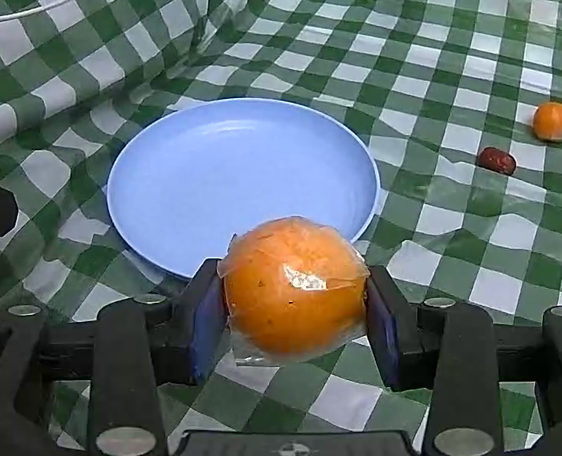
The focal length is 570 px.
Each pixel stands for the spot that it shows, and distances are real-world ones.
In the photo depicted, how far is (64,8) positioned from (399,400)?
37.9 centimetres

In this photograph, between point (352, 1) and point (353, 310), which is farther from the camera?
point (352, 1)

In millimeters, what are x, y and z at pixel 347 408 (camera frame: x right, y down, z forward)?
(37, 104, 317)

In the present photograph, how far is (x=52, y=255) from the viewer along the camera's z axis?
37.0 centimetres

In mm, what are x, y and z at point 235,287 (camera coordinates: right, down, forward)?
(-10, 14, 132)

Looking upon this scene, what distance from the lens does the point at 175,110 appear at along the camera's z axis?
1.650ft

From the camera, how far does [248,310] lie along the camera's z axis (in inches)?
5.08

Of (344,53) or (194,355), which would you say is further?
(344,53)

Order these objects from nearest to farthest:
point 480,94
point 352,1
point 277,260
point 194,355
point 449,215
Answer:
point 194,355 < point 277,260 < point 449,215 < point 480,94 < point 352,1

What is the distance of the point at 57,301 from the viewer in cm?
35.4

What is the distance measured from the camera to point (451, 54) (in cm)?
57.5

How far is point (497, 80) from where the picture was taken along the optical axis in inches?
21.23

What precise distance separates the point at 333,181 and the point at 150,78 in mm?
200

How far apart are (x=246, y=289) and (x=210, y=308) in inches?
0.54

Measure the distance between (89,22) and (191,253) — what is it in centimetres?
21.2

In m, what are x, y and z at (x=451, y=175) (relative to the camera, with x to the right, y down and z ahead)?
(0.135, -0.040, 0.442)

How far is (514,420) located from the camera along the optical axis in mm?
295

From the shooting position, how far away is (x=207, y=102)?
0.520 m

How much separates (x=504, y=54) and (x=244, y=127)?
12.05 inches

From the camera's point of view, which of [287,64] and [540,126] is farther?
[287,64]

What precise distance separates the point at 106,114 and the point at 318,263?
392 millimetres

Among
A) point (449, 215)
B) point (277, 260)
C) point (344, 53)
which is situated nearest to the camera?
point (277, 260)

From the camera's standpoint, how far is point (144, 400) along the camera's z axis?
0.070 meters
